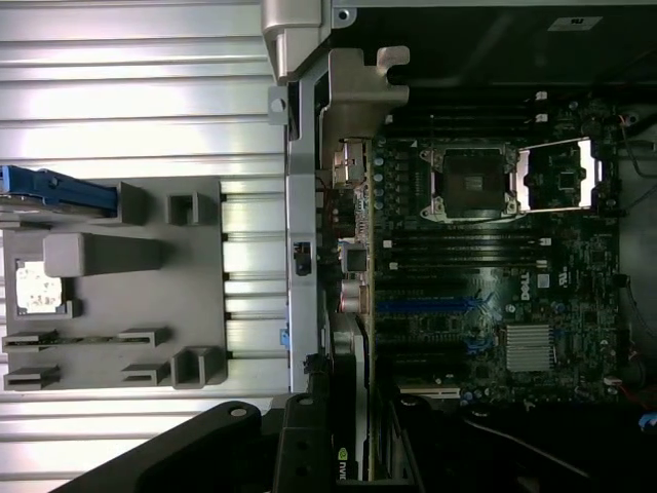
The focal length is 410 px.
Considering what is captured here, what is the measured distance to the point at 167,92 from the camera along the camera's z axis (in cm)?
40.5

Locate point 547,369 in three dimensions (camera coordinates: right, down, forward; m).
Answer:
(0.210, 0.112, 0.383)

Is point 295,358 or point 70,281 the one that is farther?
point 70,281

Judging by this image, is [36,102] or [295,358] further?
[36,102]

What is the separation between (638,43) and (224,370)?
45.1 cm

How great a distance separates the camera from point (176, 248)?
0.40 metres

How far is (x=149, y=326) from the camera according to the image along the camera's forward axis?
40.2cm

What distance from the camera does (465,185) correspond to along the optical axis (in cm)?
38.4

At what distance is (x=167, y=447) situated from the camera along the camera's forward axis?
8.4cm

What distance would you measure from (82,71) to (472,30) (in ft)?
1.22

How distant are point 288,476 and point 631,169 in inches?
17.98

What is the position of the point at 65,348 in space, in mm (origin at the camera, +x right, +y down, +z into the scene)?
(-262, 97, 400)

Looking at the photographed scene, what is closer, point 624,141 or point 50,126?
point 624,141

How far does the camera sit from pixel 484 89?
38.3 centimetres

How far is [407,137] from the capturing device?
0.39 meters

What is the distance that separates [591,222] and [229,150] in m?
0.36

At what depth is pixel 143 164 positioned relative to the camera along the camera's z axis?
40.6 cm

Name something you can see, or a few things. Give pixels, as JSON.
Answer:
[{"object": "gpu", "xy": [353, 452]}]
